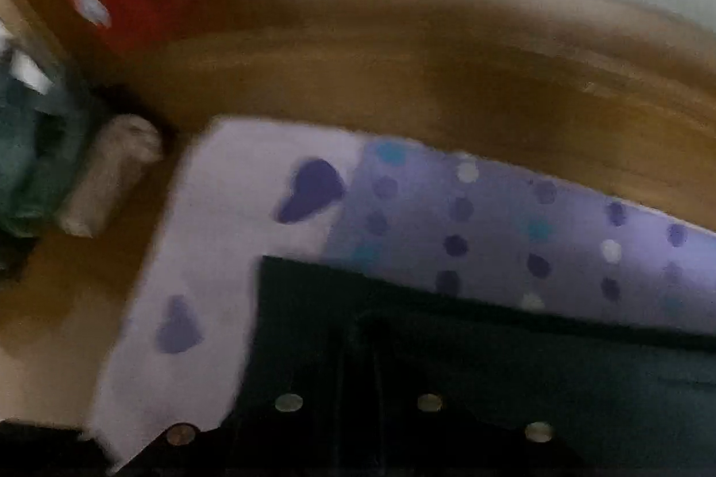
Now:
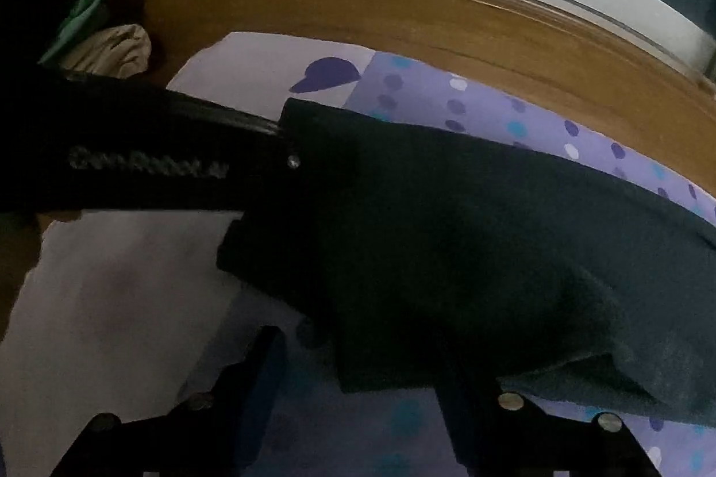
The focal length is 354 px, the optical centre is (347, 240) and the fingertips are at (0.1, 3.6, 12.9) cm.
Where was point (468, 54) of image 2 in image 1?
[480, 127]
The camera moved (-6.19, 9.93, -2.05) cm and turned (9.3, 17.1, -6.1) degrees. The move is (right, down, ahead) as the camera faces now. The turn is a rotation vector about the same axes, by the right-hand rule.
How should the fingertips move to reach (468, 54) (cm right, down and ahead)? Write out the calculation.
Same point in image 1: (480, 127)
Lens distortion: too large to triangulate
Depth ≈ 19.9 cm
Right of the camera ≈ 7.9 cm
Down from the camera ≈ -12.2 cm
Offset = (right, down, depth) − fingertips = (7.9, -12.2, 19.9) − (0.1, 3.6, 12.9) = (7.8, -15.8, 7.0) cm
Between the fingers? no
